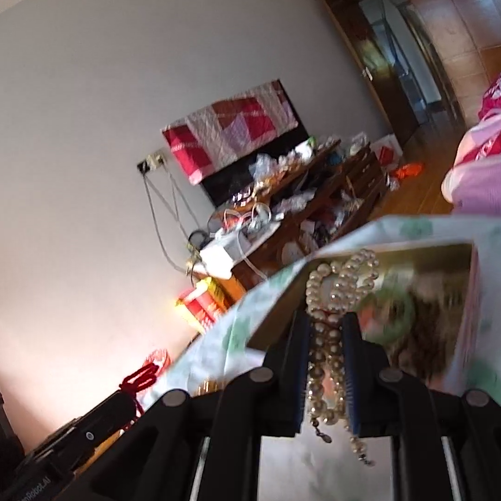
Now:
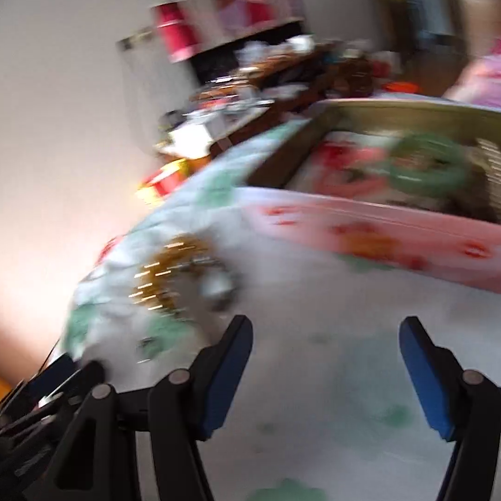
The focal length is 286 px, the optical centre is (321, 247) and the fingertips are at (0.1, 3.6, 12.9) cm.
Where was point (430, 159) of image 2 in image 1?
[388, 310]
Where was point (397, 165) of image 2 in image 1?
[363, 321]
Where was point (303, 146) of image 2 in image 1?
[293, 303]
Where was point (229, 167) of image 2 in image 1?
[242, 315]
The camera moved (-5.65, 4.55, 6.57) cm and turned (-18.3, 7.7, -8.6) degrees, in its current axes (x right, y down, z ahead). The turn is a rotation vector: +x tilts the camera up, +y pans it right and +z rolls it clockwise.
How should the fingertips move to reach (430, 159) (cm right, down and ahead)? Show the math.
In image 1: (388, 310)
Lens distortion: too large to triangulate
Estimated depth ~ 18.9 cm
Right of the camera ~ 7.9 cm
Down from the camera ~ -6.4 cm
Offset = (right, down, depth) - fingertips = (7.9, -6.4, 18.9) - (0.1, 3.6, 12.9) = (7.8, -10.0, 6.0) cm
Between the fingers? no
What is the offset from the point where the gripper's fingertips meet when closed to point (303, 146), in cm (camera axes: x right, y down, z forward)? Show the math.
In image 1: (293, 303)
Lens distortion: too large to triangulate
Estimated depth ~ 26.8 cm
Right of the camera ~ -1.8 cm
Down from the camera ~ -9.9 cm
Offset = (right, down, depth) - fingertips = (-1.8, -9.9, 26.8) - (0.1, 3.6, 12.9) = (-1.9, -13.5, 13.9) cm
Between the fingers? no
